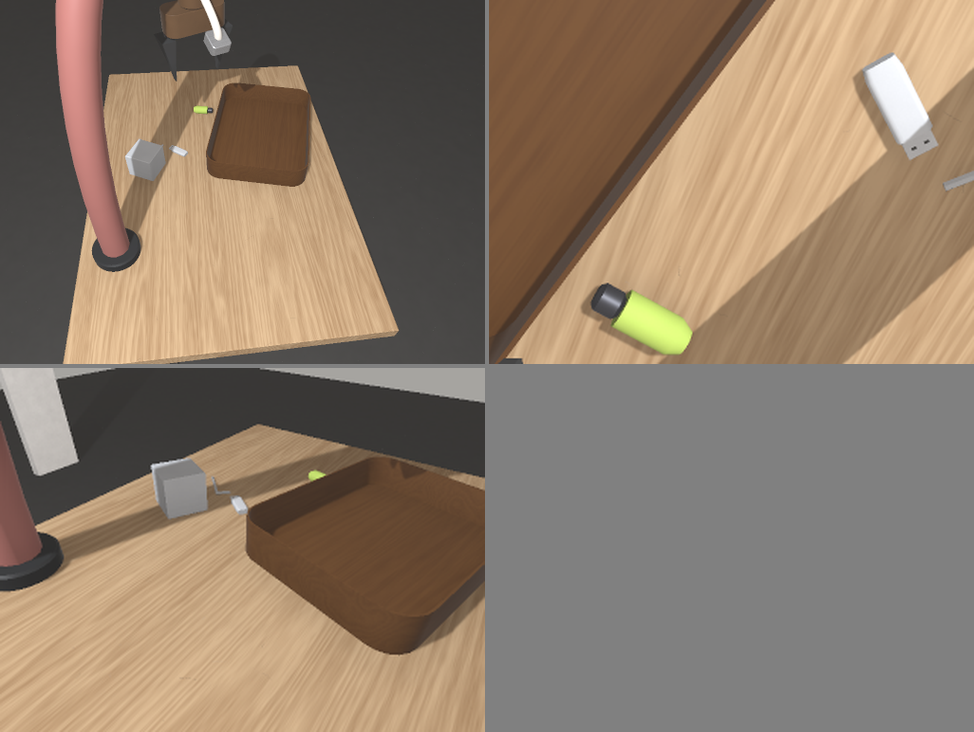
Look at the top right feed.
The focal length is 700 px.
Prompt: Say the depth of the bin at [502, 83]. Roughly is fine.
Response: 12 inches.

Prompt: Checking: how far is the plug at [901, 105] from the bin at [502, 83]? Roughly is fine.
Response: 7 inches.

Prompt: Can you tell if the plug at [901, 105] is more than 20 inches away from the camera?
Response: No.

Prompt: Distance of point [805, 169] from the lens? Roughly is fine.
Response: 13 inches.

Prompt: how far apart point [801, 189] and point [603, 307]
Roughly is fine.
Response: 4 inches.

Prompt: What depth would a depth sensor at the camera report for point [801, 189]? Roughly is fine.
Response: 13 inches.

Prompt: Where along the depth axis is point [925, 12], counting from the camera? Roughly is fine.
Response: 12 inches.

